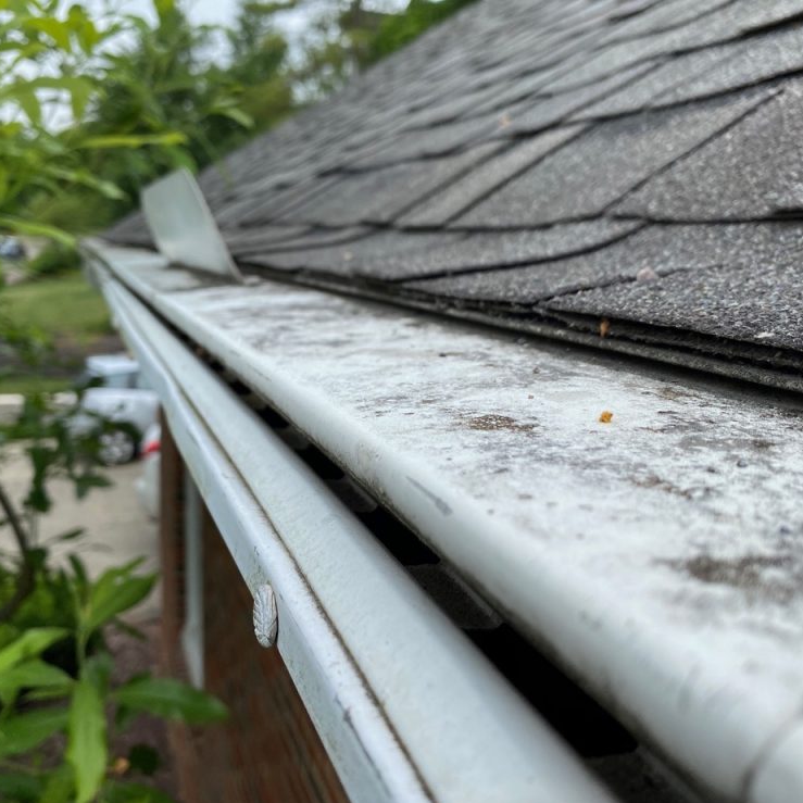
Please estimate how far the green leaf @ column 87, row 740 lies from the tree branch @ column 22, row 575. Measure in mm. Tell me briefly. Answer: Just about 688 millimeters.
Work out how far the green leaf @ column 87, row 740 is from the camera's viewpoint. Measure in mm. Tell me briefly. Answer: Roughly 880 millimeters from the viewpoint.
